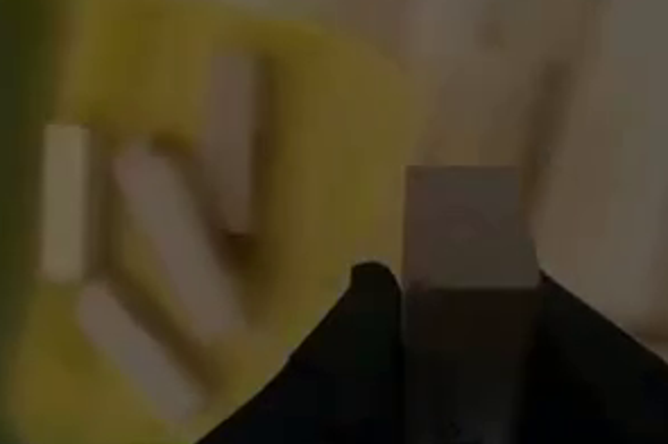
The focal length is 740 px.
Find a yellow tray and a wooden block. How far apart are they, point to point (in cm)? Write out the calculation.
Yellow tray: pixel (53, 48), depth ≈ 33.2 cm
Wooden block: pixel (132, 347), depth ≈ 32.8 cm
Gap across the image ≈ 14.0 cm
Depth gap = 33.2 - 32.8 = 0.4 cm
Distance = sqrt(gap across the image^2 + depth gap^2) = sqrt(14.0^2 + 0.4^2) = 14.0 cm
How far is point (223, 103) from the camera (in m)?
0.300
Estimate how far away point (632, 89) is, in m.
0.260
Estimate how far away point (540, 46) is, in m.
0.269
